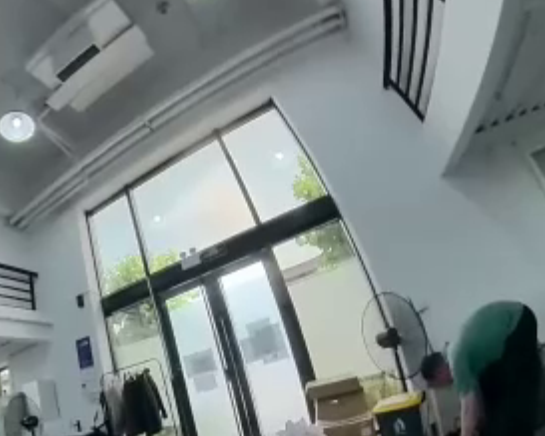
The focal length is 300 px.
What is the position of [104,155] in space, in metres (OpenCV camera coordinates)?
(-2.350, -1.066, 4.161)

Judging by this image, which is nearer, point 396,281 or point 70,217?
point 396,281

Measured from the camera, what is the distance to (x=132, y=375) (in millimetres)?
3067

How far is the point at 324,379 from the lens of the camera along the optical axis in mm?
2989

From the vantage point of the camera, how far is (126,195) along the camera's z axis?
4.511m

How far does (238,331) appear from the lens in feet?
11.299

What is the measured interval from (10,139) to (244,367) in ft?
14.130

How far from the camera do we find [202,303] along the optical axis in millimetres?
3647

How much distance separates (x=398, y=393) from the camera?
9.499ft

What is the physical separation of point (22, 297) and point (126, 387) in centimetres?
254.0

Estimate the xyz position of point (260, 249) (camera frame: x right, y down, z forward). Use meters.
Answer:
(-0.133, 0.358, 3.744)

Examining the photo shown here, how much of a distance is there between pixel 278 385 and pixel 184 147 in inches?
135.34

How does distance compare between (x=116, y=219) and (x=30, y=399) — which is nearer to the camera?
(x=30, y=399)

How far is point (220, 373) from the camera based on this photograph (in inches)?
128.51

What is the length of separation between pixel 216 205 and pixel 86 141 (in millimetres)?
2565

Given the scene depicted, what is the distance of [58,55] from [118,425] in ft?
14.974

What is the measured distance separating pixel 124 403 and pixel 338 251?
3000 mm

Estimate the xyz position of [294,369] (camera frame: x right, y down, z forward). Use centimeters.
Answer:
(33.0, 157.4, 318.0)

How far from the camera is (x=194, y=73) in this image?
4.454 m

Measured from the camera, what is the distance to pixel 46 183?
14.825 ft
